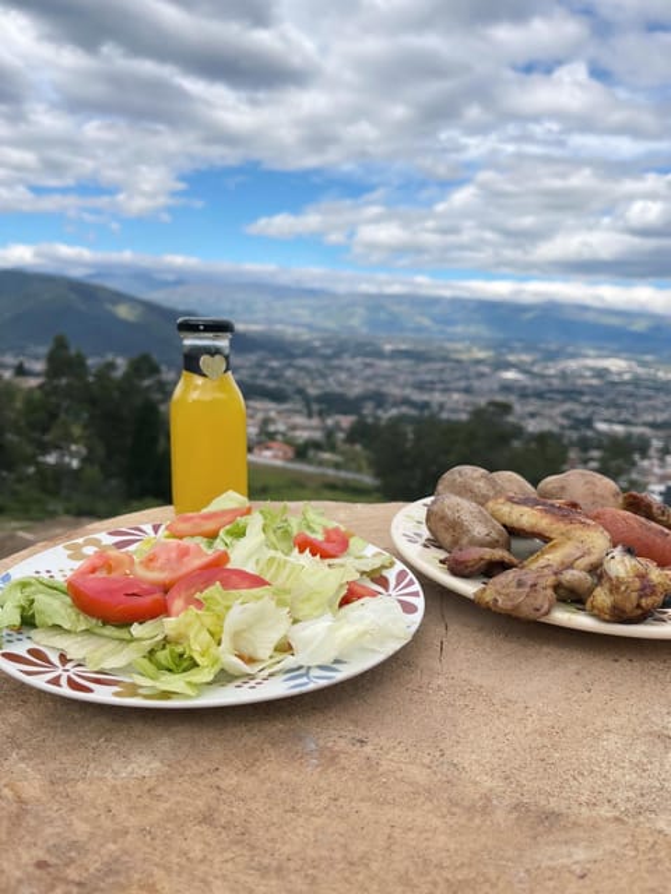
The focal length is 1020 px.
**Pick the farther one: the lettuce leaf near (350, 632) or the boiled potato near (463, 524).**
The boiled potato.

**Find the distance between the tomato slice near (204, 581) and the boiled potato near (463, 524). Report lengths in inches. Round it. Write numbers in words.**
Eight inches.

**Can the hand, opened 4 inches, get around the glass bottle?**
Yep.

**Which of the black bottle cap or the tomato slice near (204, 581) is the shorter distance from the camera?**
The tomato slice.

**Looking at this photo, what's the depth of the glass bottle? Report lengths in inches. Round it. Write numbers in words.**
Thirty-five inches.

